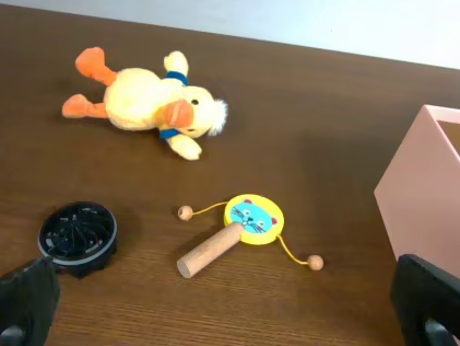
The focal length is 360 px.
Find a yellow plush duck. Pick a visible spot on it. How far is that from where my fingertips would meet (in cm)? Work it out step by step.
Where the fingertips would meet: at (223, 275), depth: about 9.5 cm
Yellow plush duck: at (150, 103), depth: about 33.7 cm
Ahead = object depth - fingertip depth = 33.7 - 9.5 = 24.2 cm
Right of the fingertips: about -7.2 cm
Down from the fingertips: about -7.7 cm
Distance = sqrt(ahead^2 + right^2 + down^2) = sqrt(24.2^2 + (-7.2)^2 + (-7.7)^2) = 26.4 cm
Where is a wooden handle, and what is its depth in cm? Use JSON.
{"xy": [202, 254], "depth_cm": 25.1}
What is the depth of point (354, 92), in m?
0.498
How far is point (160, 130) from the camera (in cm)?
34.6
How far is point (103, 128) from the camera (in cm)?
36.8
